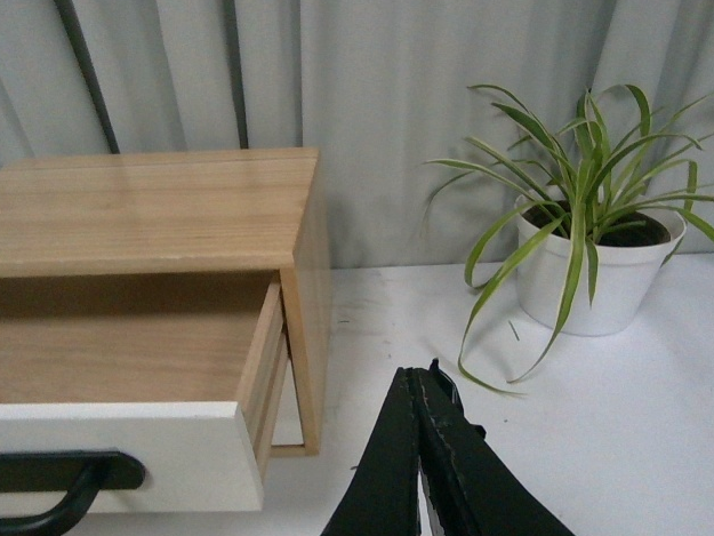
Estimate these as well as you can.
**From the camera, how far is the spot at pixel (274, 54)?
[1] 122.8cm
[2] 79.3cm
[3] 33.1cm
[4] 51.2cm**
4

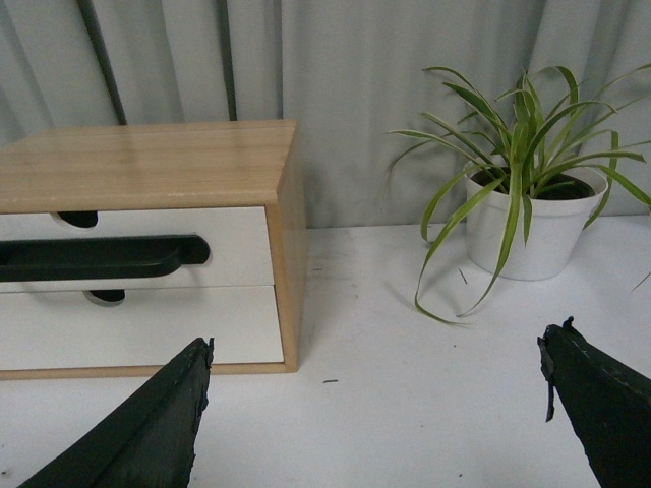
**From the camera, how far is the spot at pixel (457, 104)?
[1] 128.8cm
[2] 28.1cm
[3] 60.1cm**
3

